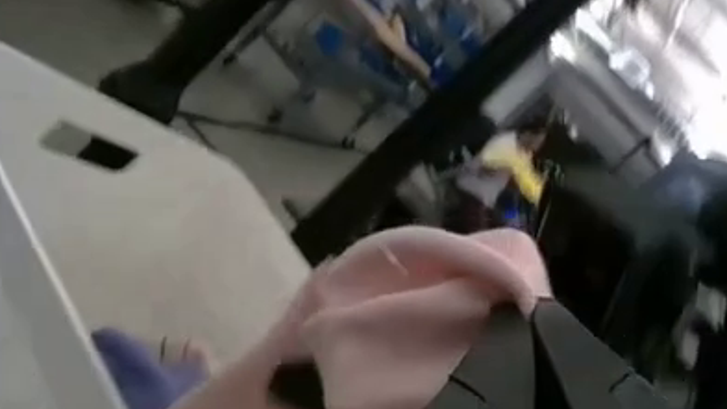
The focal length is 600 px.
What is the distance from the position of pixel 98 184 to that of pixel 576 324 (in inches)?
18.29

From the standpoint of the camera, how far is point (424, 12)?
4.786 metres

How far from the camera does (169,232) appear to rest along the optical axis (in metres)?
0.570

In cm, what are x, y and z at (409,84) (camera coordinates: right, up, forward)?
(38.1, 94.6, 478.5)

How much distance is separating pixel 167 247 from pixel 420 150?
0.249 m

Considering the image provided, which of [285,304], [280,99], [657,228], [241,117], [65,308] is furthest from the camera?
[280,99]

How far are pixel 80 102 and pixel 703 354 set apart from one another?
403 mm

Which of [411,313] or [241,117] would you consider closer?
[411,313]

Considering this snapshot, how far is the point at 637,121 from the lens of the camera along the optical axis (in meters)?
4.349

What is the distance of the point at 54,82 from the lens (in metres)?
0.408

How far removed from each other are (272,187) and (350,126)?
155.1 centimetres

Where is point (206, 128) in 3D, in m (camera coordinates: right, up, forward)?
(-0.824, 0.402, 3.398)

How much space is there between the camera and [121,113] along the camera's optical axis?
0.459 metres

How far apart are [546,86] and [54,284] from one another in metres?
4.760

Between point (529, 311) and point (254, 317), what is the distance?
1.554 feet

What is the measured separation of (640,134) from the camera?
4329 millimetres

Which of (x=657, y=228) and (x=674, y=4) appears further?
(x=674, y=4)

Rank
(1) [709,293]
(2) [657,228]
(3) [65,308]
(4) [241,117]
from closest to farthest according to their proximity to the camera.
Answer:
(2) [657,228], (1) [709,293], (3) [65,308], (4) [241,117]

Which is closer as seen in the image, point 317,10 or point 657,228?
point 657,228

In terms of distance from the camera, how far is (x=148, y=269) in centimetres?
57.6

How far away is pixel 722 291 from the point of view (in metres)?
0.223

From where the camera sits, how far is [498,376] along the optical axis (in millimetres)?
73

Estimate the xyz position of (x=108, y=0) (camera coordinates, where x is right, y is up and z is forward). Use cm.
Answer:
(-141.6, 114.3, 366.9)
